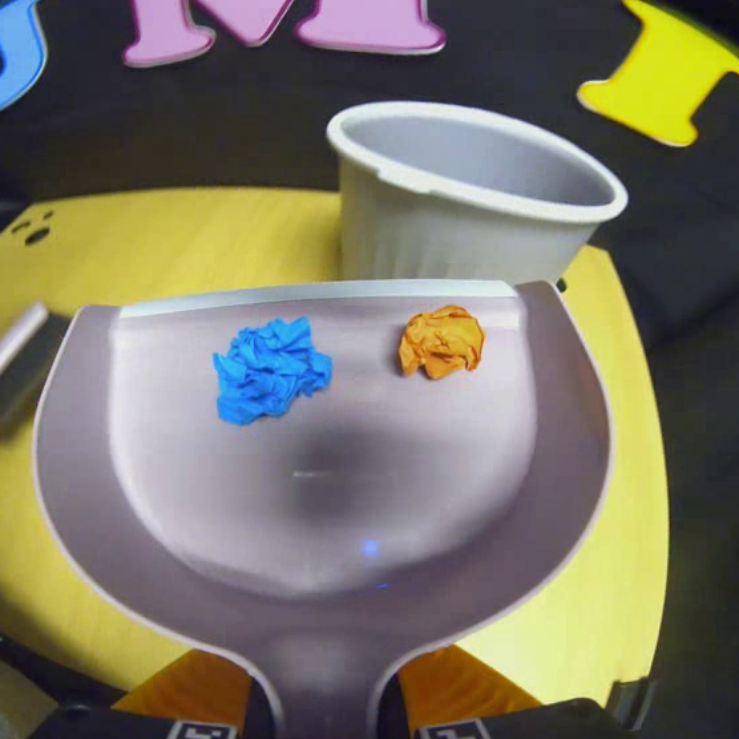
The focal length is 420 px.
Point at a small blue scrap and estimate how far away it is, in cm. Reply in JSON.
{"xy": [273, 367], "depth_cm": 16.8}
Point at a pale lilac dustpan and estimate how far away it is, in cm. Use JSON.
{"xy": [319, 537], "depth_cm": 15.7}
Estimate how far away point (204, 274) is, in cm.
36.4
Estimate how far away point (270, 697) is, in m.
0.089
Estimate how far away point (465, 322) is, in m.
0.165
